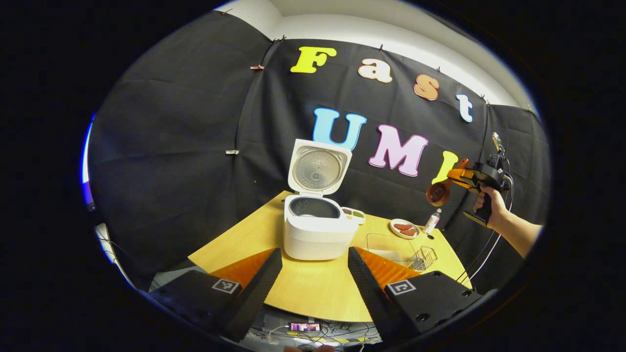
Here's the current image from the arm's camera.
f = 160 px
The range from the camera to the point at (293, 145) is 38.7 in.
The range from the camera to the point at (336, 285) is 14.8 in.
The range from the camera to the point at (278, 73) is 33.2 in.
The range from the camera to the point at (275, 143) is 39.0 in.
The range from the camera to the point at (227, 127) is 32.6 in.
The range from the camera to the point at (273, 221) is 26.5 in.
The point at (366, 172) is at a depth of 37.4 in.
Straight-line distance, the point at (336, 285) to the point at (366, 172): 29.9 in.
